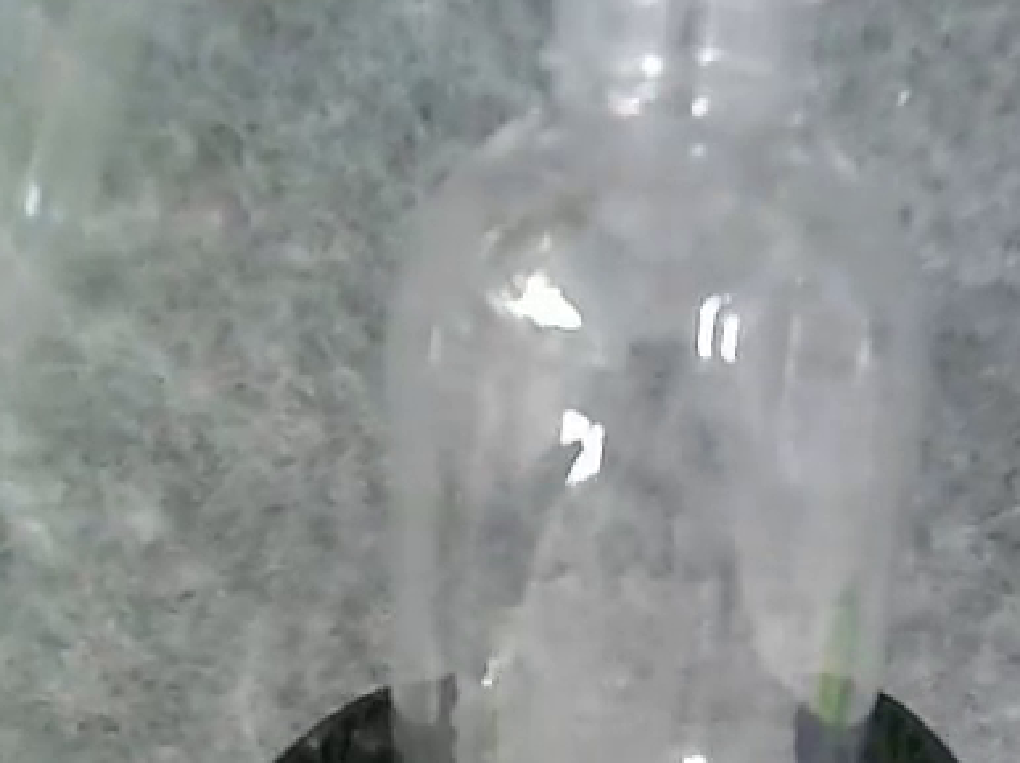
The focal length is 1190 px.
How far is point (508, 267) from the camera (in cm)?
11.5
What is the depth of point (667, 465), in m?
0.12
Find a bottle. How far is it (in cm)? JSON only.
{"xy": [659, 315], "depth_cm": 11.6}
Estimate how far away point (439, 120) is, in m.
0.12
